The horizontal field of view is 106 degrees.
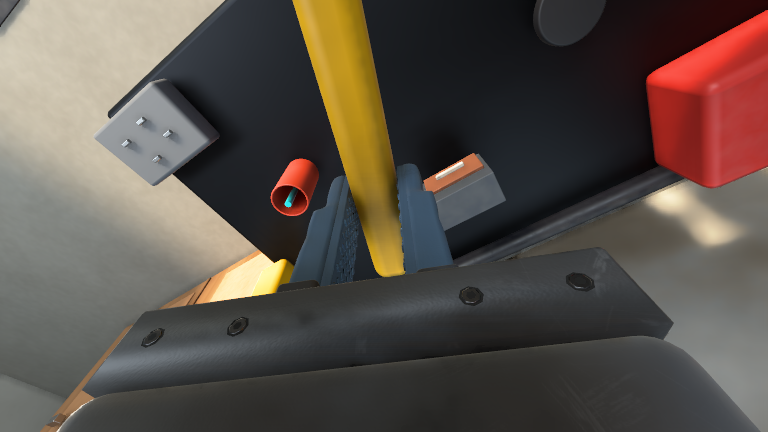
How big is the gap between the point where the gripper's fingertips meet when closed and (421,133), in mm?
490

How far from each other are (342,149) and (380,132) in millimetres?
17

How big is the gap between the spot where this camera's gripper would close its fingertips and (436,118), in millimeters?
489

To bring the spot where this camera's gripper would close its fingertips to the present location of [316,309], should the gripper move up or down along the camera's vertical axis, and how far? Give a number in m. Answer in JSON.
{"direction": "down", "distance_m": 0.036}

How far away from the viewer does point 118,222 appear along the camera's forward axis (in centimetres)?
177.3

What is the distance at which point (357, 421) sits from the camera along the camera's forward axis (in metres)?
0.044

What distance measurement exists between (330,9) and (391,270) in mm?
115

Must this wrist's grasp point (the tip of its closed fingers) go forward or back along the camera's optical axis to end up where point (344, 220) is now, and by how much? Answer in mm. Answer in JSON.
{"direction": "back", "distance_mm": 35}

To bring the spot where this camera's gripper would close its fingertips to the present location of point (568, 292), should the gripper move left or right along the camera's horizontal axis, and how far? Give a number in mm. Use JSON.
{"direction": "right", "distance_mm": 38}

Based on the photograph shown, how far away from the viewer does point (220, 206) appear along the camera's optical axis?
2.273ft

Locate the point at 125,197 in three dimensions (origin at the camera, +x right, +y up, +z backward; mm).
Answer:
(-1487, 106, -1681)

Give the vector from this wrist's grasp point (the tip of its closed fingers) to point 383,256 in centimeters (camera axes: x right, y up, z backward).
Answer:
(0.3, -3.6, 0.2)

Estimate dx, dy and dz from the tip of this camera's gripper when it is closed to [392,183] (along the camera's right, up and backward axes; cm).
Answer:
(0.7, -0.1, 2.2)

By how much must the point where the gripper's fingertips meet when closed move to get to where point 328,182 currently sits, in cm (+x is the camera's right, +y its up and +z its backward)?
(-12.3, 6.1, -51.3)

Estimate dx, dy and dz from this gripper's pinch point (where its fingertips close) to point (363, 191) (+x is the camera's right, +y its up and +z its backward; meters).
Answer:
(-0.006, -0.004, 0.023)

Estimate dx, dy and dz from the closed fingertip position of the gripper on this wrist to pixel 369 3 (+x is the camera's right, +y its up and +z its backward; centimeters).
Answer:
(-2.1, 33.9, -33.5)

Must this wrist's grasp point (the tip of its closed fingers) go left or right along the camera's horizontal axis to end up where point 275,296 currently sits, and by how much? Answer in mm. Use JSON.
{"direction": "left", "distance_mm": 23}

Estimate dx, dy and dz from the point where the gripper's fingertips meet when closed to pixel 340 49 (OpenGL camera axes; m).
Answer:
(-0.011, 0.040, 0.055)

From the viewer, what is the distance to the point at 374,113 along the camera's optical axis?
0.365 ft

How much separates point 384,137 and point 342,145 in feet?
0.057
